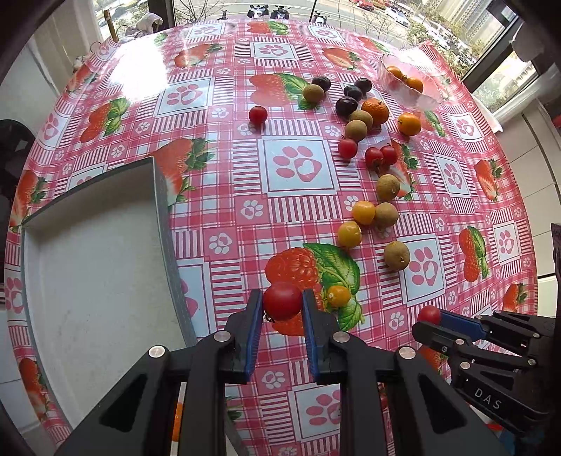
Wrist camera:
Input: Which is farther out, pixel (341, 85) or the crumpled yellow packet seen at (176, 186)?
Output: Not in view.
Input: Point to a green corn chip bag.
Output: No green corn chip bag visible.
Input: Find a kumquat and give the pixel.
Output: (409, 123)
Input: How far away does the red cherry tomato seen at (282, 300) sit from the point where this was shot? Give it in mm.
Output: 111 mm.
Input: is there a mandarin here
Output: Yes.
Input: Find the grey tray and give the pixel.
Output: (160, 196)
